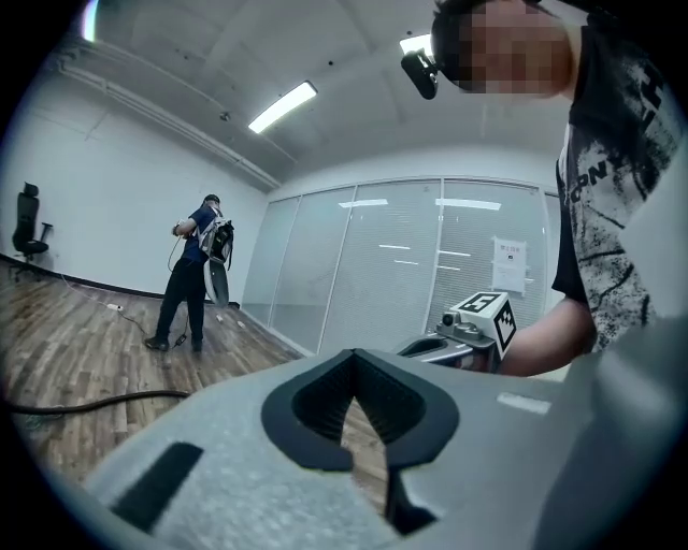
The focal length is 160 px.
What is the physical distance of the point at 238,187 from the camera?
263.0cm

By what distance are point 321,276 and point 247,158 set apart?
9.137 ft

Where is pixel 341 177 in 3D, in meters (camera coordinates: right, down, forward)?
(-0.127, -1.441, 2.178)

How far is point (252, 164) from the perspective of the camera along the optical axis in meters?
2.357

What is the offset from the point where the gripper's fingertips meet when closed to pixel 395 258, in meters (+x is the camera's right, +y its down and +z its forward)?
(0.460, -0.236, 1.546)

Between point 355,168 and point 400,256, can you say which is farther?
point 355,168

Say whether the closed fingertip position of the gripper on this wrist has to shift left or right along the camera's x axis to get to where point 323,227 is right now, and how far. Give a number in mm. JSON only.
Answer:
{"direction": "left", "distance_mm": 384}

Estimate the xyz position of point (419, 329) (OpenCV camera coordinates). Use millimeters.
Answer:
(661, 508, 1440)

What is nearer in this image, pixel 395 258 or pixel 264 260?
pixel 395 258

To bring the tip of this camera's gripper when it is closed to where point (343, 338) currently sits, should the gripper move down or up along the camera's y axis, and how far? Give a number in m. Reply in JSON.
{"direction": "down", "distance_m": 0.671}

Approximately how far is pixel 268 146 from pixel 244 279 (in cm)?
275.4

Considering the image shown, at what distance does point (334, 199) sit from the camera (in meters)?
2.195

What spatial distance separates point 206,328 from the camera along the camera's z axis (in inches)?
66.94

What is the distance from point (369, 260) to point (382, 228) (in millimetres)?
395

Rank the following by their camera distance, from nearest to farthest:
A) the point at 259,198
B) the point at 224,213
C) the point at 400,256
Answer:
the point at 400,256 < the point at 224,213 < the point at 259,198

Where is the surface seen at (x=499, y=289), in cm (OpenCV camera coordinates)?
(130.4, 11.9, 113.1)

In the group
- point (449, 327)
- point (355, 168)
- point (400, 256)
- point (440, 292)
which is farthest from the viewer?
point (355, 168)

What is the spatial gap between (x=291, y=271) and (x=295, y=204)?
3.969 ft

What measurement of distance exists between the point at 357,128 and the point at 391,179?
1414 millimetres

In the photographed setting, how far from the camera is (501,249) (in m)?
1.148

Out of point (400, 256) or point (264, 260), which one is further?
point (264, 260)

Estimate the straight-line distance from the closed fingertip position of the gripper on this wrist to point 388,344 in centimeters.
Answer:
162.5

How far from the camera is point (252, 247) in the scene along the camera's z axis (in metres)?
3.114

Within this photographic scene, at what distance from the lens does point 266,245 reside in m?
2.878

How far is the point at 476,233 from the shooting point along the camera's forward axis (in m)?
1.277

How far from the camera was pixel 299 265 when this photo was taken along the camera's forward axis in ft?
7.589

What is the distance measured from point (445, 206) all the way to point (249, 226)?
3431mm
